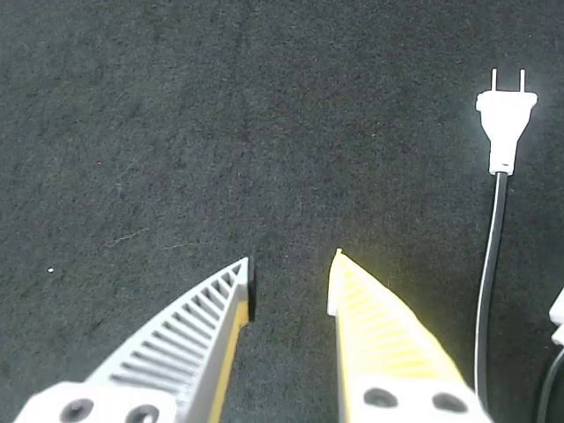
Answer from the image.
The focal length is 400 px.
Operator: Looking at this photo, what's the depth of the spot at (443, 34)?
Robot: It's 21.6 centimeters away.
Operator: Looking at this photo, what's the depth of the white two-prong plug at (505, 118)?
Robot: It's 18.8 centimeters away.
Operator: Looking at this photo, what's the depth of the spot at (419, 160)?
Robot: It's 19.3 centimeters away.
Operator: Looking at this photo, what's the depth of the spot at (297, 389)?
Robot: It's 16.5 centimeters away.
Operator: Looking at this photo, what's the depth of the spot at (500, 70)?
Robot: It's 20.5 centimeters away.
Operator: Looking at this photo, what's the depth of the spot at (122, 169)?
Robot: It's 21.0 centimeters away.
